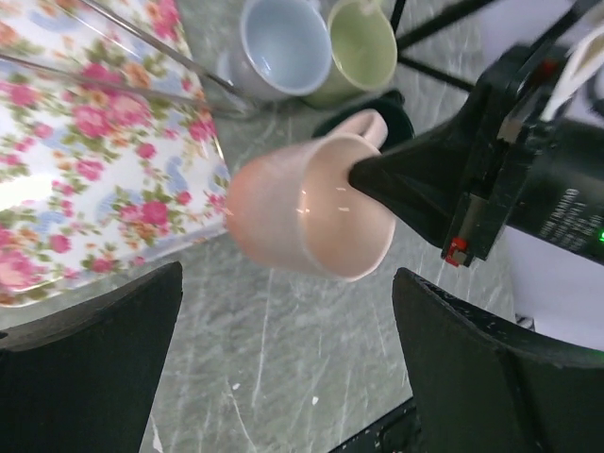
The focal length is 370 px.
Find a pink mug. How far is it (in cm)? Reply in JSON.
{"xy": [296, 216], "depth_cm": 19.5}
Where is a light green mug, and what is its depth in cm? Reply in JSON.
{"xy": [363, 41], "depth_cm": 40.3}
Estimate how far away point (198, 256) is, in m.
0.37
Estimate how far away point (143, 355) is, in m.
0.11
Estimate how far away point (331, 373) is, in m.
0.45
